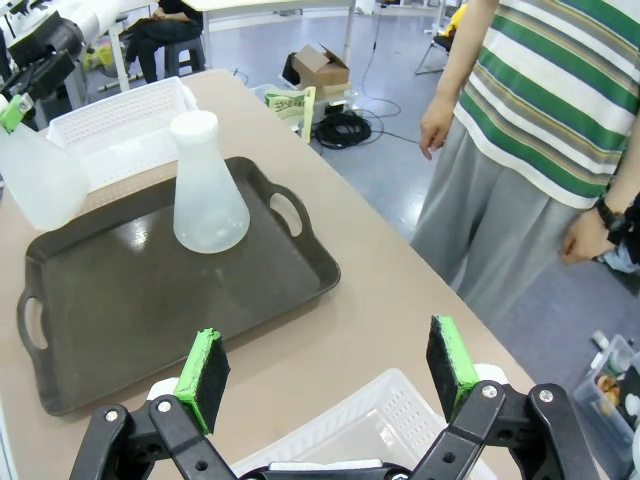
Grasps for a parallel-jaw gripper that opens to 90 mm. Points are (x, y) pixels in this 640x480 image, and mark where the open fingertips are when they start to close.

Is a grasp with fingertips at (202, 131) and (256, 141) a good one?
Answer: No

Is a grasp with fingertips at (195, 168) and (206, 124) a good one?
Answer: Yes

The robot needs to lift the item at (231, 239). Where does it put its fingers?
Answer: [[166, 157], [230, 143]]

